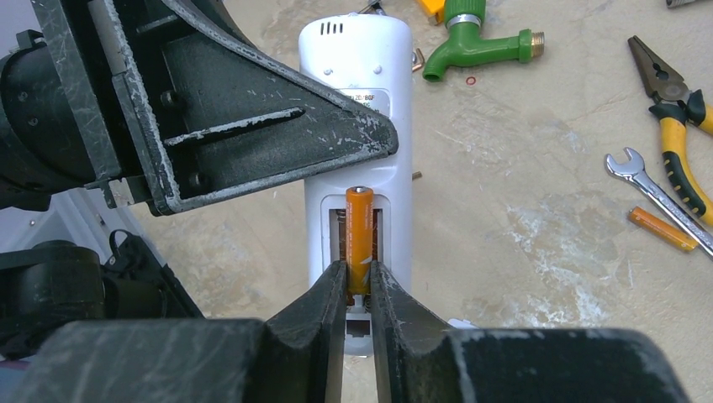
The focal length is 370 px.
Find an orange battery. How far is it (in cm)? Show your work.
Pixel: (360, 235)
Edge pixels: (359, 186), (359, 294)
Apparent size = 294 - 186 = 108 px
Real size ≈ 4.3 cm
Distance from the camera = focal length · real size / apparent size = 370 · 4.3 / 108 = 14.7 cm
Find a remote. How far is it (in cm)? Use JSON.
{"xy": [357, 92], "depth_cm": 13.5}
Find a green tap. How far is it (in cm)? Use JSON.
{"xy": [479, 46], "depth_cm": 32.9}
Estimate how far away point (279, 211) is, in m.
0.378
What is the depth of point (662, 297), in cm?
25.0
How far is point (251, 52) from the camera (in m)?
0.124
